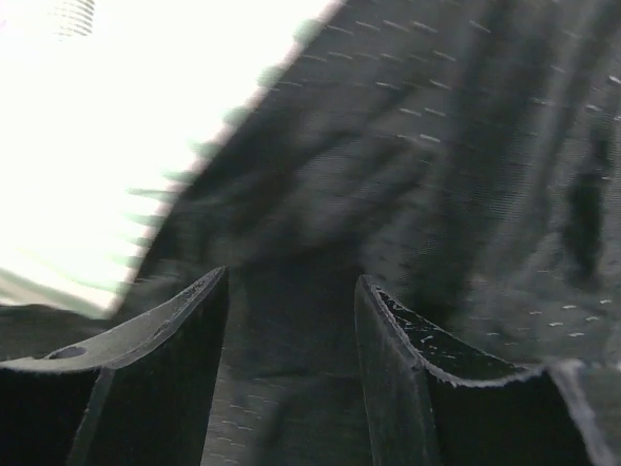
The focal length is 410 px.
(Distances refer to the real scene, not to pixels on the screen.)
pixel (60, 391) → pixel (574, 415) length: 2.2 in.
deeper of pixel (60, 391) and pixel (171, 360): Pixel (171, 360).
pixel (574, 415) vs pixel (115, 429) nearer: Pixel (574, 415).
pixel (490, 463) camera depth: 1.9 in.
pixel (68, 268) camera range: 13.8 in.
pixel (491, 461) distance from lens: 1.8 in.
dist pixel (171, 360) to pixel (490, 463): 2.6 in.
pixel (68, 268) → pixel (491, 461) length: 15.0 in.
